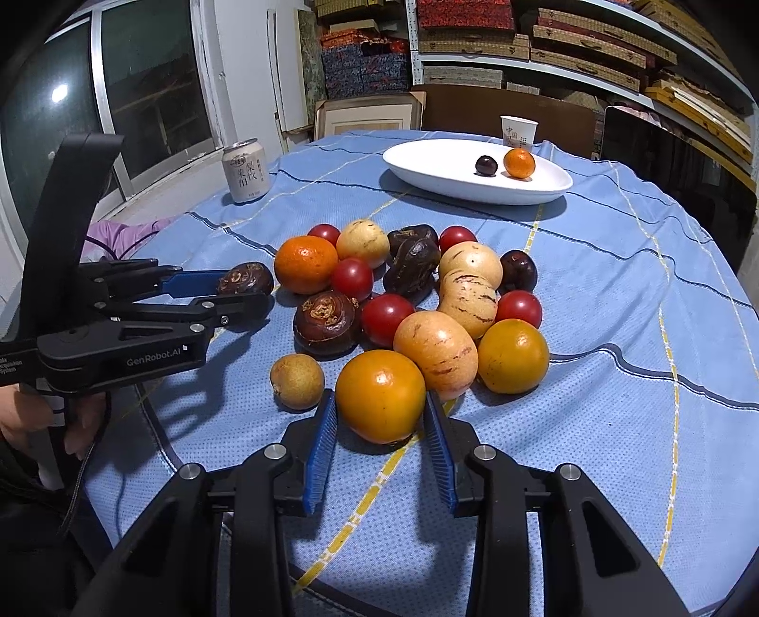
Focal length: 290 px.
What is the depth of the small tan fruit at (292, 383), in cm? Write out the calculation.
Actual size: about 2.6 cm
Endpoints: (272, 389), (324, 375)
Apparent size = sqrt((324 - 272)^2 + (389 - 375)^2) = 54 px
Depth = focal length * actual size / apparent size = 290 * 2.6 / 54 = 14.0 cm
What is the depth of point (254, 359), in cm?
16.8
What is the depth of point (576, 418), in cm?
12.0
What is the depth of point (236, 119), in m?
1.046
